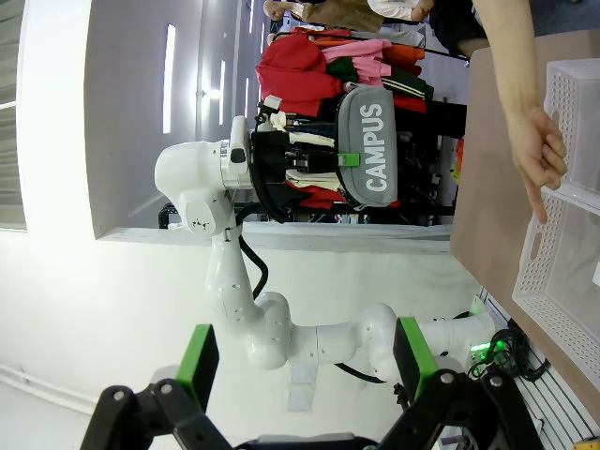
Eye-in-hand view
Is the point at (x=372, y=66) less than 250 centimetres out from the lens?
yes

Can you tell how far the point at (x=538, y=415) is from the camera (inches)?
23.6

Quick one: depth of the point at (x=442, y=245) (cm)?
205.9

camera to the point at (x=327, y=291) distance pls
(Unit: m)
1.981

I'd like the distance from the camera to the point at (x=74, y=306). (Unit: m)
1.972

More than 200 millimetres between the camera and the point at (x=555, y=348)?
yes

